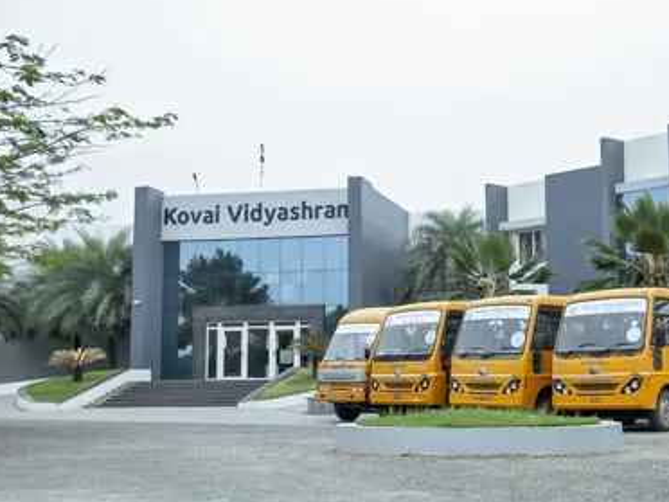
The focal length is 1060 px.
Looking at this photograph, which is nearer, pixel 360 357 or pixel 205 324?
pixel 360 357

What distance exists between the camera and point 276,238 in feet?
134

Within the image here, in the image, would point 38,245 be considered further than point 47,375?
No

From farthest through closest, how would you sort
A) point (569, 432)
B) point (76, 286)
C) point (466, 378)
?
1. point (76, 286)
2. point (466, 378)
3. point (569, 432)

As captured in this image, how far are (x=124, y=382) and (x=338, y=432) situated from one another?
2561 centimetres

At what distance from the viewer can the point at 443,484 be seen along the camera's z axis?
32.8 feet

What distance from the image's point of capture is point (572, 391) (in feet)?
59.7

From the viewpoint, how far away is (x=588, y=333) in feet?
60.6

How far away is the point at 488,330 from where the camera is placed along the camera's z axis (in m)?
20.0

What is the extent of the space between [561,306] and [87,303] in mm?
25074

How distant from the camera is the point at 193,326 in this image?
40889mm

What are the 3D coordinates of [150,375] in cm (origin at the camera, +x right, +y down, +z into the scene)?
(-673, 454, 3983)

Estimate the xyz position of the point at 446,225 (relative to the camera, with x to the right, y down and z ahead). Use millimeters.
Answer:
(4144, -926, 39039)

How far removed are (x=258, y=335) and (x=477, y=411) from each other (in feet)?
86.4

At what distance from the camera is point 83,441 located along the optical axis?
58.3 feet

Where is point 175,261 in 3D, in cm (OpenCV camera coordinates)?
(-612, 41, 4168)

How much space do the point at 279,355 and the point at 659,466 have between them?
95.8 ft

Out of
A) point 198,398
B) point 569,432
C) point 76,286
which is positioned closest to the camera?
point 569,432

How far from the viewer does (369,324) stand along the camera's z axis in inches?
924

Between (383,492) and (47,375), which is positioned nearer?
(383,492)

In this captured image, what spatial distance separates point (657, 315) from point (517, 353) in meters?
2.71

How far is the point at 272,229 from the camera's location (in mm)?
40823

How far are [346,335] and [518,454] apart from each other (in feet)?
36.4
